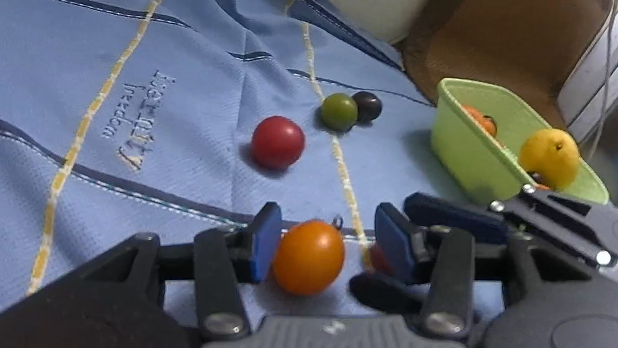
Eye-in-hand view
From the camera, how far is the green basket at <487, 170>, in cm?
approximately 25.0 cm
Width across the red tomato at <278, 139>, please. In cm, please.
approximately 2.8 cm
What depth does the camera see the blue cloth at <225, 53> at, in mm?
approximately 270 mm
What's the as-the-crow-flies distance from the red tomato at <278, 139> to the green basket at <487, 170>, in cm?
approximately 15.2 cm
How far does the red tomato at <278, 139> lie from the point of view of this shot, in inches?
approximately 7.7 in
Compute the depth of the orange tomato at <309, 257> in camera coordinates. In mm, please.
approximately 134 mm
